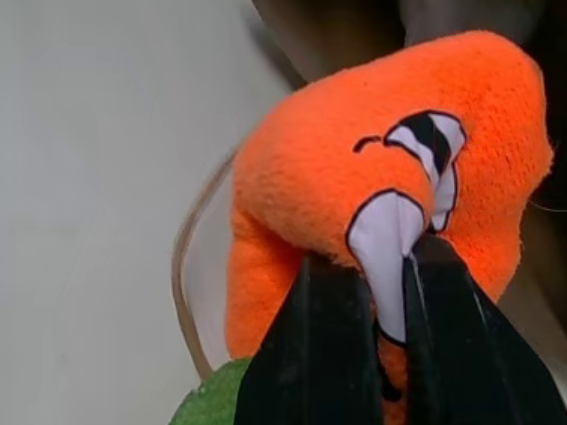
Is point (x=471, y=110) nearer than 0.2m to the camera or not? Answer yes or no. yes
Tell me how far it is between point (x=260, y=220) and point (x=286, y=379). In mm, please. approx. 35mm
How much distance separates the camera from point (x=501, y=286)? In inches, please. approx. 5in
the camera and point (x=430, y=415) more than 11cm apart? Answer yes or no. no
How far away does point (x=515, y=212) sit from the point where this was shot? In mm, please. approx. 112mm
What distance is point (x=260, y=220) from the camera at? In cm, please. approx. 10cm
